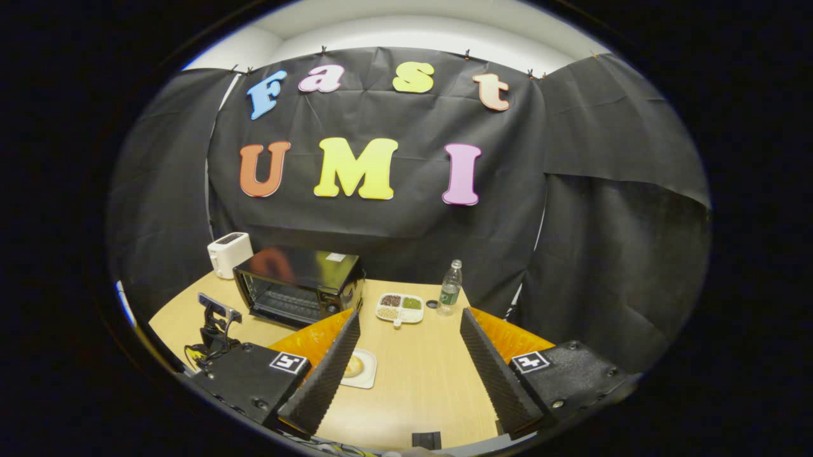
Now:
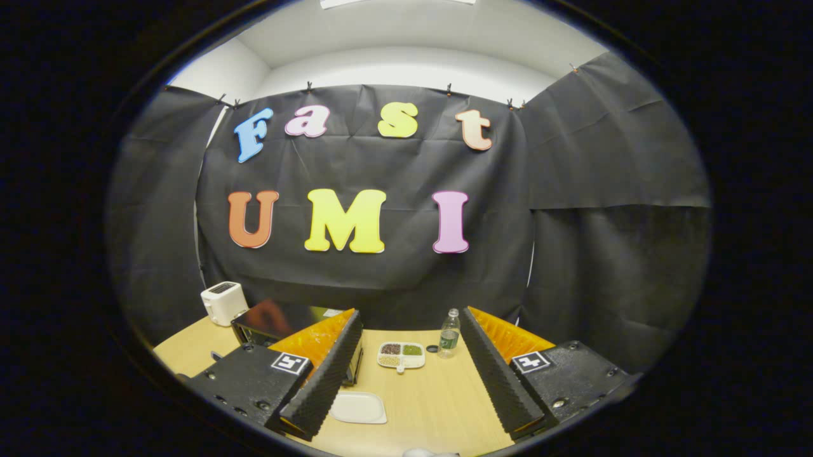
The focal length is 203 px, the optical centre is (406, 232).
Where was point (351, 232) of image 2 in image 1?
[361, 178]
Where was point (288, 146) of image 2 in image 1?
[301, 101]
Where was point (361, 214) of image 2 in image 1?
[371, 161]
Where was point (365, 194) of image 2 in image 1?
[377, 142]
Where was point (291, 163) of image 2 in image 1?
[304, 116]
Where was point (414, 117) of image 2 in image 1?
[430, 75]
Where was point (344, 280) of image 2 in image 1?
[351, 227]
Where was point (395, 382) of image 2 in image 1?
[390, 337]
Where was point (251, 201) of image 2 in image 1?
[262, 152]
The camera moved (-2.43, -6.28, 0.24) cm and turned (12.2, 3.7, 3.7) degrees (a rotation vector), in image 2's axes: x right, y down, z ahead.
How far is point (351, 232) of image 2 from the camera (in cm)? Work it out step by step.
In image 1: (361, 178)
Lens distortion: too large to triangulate
Estimated depth ≈ 86.2 cm
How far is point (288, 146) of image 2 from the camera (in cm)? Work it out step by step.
In image 1: (301, 101)
Lens distortion: too large to triangulate
Estimated depth ≈ 79.1 cm
